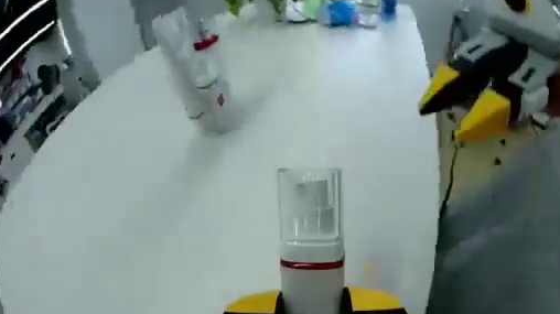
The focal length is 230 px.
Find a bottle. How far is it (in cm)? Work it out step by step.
Location: (312, 262)
Opposite edges: (281, 274), (343, 272)
Apparent size = √((343 − 281)² + (274 − 272)²) = 62 px
Actual size ≈ 2.7 cm
Depth = focal length × actual size / apparent size = 230 × 2.7 / 62 = 10.0 cm
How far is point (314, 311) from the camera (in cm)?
9.3
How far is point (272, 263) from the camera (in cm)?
20.5
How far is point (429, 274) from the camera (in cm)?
19.4
